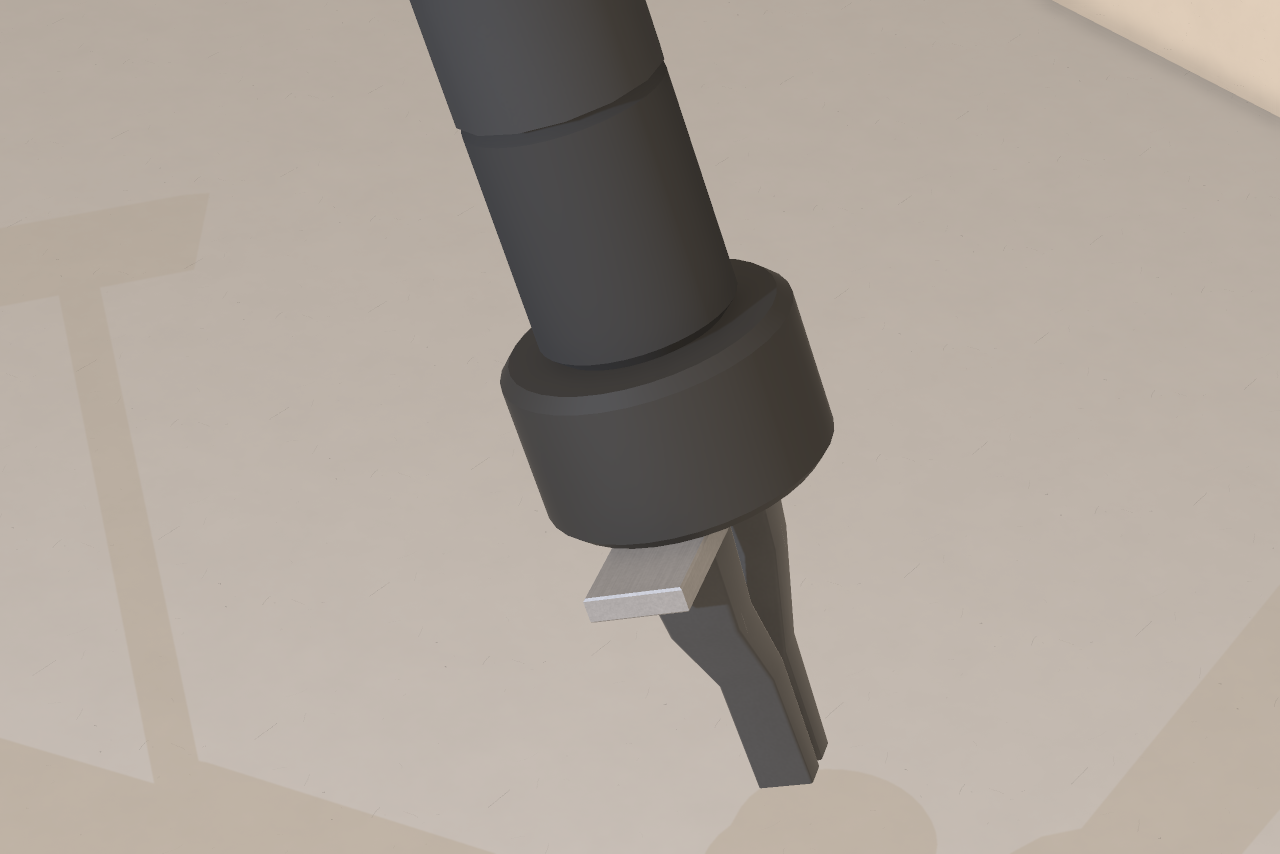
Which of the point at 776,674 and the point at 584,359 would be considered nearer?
the point at 584,359

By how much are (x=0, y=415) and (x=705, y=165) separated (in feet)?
3.091

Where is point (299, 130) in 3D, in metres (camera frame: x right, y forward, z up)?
(-0.421, 3.666, 0.366)

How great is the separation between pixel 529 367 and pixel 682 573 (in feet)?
0.190

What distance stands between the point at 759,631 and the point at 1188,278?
2.827 metres

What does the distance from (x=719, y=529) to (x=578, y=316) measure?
54mm

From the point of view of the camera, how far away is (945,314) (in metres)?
3.332

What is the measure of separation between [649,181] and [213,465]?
2.505 meters

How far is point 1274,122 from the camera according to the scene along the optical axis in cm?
372.3

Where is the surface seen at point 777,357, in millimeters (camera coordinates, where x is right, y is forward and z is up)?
(29, 616, 14)

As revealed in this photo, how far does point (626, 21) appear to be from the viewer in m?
0.590

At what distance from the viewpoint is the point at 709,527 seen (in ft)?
2.027

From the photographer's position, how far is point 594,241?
23.65 inches

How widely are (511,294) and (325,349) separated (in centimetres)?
23.3

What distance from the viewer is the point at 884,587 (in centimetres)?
290.9

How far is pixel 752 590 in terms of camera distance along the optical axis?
2.194ft

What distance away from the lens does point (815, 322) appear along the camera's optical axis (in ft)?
10.871

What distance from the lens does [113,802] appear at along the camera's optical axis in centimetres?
263.0

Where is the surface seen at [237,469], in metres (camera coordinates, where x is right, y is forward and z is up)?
(-0.415, 3.059, -0.044)

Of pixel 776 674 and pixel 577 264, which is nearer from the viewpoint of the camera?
pixel 577 264
